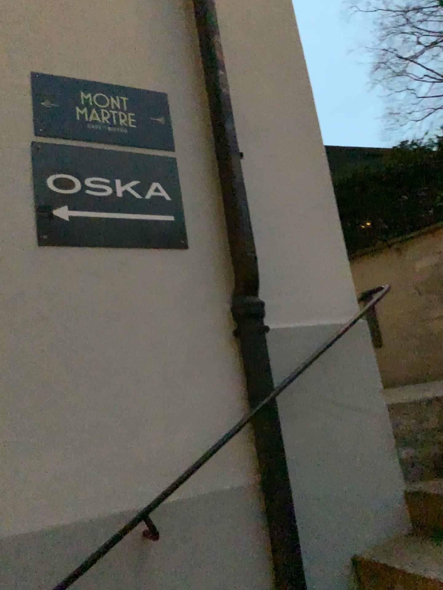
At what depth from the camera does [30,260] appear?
1.67m

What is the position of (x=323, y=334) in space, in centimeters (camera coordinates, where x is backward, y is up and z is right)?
(-209, -19, 43)

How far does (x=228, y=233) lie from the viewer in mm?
2020

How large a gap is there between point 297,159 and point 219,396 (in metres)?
1.19

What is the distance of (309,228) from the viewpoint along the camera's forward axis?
2.26m

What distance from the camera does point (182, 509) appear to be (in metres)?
1.67

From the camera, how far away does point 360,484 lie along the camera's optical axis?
195 centimetres

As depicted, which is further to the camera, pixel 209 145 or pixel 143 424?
pixel 209 145

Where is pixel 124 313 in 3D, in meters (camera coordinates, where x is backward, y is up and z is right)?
(-1.76, -0.09, -0.34)

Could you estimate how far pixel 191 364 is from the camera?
1.83m

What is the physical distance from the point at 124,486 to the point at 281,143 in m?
1.63

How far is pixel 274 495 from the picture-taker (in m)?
1.76

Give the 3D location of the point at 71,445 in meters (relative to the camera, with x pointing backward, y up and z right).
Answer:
(-1.57, -0.50, -0.47)

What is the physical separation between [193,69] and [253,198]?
25.9 inches

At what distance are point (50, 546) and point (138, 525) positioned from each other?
270 millimetres

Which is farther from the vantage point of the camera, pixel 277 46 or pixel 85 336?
pixel 277 46

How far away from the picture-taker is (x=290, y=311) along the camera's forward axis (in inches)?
82.0

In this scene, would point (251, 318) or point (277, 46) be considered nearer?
point (251, 318)

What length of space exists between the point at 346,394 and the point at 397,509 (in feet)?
1.60

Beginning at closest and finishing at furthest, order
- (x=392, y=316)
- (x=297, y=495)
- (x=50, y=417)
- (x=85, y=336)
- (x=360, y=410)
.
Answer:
(x=50, y=417) → (x=85, y=336) → (x=297, y=495) → (x=360, y=410) → (x=392, y=316)

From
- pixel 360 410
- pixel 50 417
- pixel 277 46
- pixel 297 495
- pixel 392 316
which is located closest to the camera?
pixel 50 417

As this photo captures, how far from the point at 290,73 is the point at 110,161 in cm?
114

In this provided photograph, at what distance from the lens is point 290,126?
238 cm
